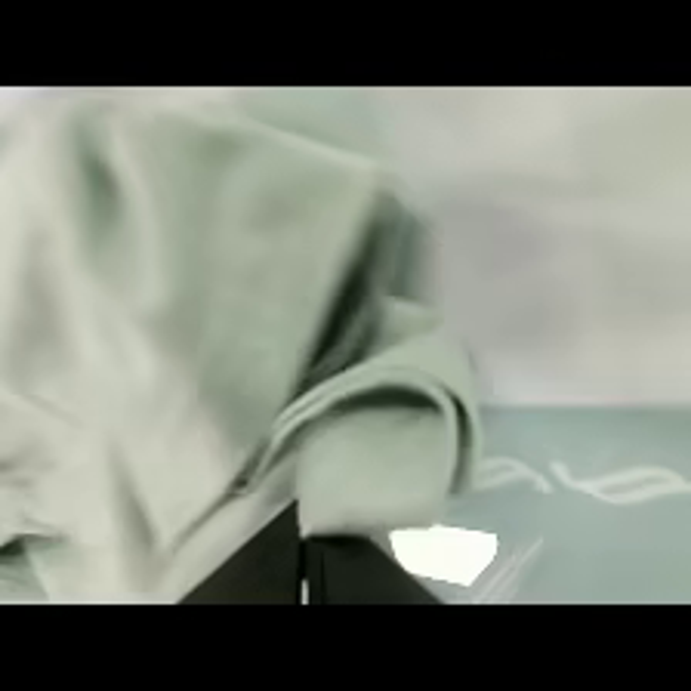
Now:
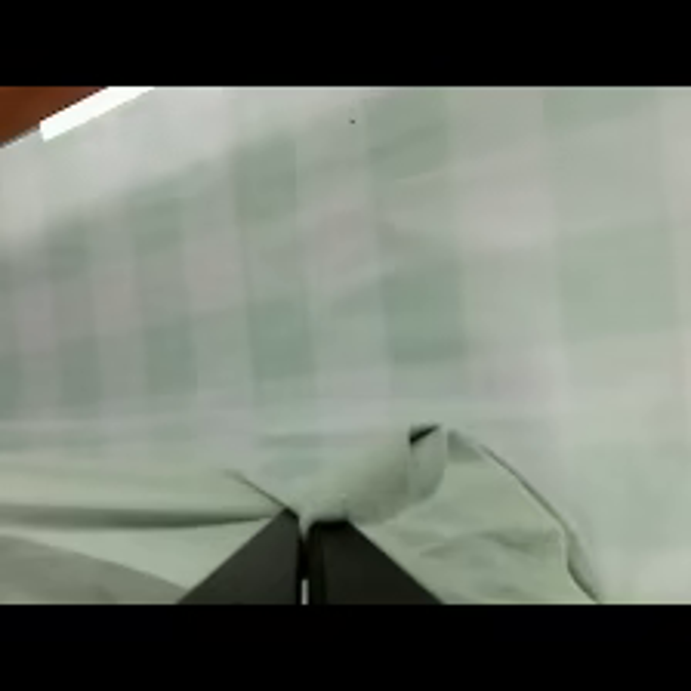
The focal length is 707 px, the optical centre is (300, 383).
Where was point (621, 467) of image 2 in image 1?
out of view
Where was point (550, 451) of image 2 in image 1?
out of view
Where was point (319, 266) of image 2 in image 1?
out of view
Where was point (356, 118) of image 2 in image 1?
out of view
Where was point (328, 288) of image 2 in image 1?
out of view
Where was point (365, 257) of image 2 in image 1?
out of view
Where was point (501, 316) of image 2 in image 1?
out of view
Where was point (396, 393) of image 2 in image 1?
out of view
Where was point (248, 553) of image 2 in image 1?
on the gripper
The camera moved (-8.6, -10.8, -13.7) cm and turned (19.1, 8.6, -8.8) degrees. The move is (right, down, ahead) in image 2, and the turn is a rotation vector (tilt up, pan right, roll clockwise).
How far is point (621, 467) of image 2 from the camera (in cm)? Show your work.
In image 1: out of view, so can't triangulate
Depth ≈ 28.1 cm
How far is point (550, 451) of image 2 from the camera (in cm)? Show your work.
In image 1: out of view, so can't triangulate
Depth ≈ 29.6 cm
